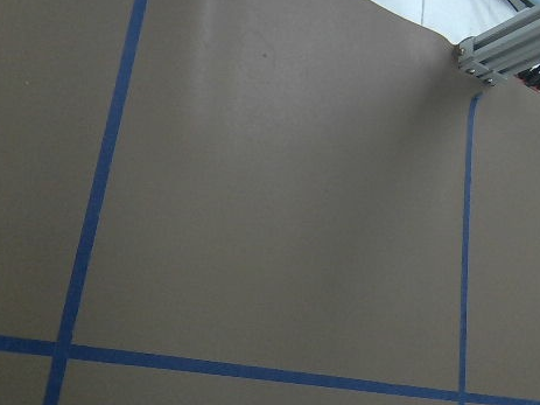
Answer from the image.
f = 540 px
> What depth does the camera see the point at <409, 384> at? Roughly is fine.
I'd estimate 529 mm.
> Tell me the distance from the viewpoint to the point at <209, 286>. Roughly is fine.
I'd estimate 444 mm.
> I need to know: is the point at <447, 391> over 300 mm from the camera? Return a boolean.
true
> What distance is the point at <148, 266> from the camera at? Roughly is fine.
Looks like 422 mm.
> depth of the point at <14, 280>
Roughly is fine.
Maybe 375 mm.
> depth of the point at <447, 196>
Roughly is fine.
The depth is 598 mm.
> Let me know the depth of the point at <451, 97>. Roughly is fine.
About 629 mm from the camera.
